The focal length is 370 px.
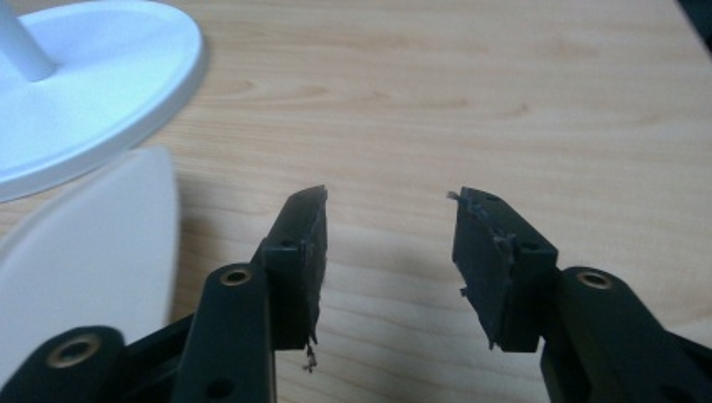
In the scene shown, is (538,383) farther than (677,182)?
No

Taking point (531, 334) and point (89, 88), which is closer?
point (531, 334)

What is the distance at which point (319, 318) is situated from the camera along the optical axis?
0.139 meters

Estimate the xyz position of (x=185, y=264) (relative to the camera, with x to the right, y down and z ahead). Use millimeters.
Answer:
(-73, 27, 157)

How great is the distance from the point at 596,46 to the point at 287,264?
0.261 m

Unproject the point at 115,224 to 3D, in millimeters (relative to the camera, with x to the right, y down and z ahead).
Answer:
(-113, 11, 171)

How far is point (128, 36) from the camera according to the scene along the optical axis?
26.8 centimetres

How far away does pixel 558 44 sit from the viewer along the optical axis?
0.240 meters

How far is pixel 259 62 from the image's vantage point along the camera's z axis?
248mm

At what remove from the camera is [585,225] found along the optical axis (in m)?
0.155

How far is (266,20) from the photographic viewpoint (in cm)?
28.4

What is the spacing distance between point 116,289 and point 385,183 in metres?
0.125

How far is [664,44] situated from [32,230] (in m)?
0.372

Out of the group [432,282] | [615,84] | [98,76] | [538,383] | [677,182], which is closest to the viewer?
[538,383]

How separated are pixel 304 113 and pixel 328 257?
3.81 inches

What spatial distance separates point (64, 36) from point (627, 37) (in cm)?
40.3

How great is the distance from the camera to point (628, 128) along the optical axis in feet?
0.619

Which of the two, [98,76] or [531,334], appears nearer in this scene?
[531,334]

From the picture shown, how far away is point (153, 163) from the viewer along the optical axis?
0.194 meters

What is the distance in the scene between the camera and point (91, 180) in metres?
0.189

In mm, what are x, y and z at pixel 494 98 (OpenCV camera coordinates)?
(80, -59, 210)

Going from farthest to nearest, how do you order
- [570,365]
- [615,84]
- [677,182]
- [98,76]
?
[98,76]
[615,84]
[677,182]
[570,365]

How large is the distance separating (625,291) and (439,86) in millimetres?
178
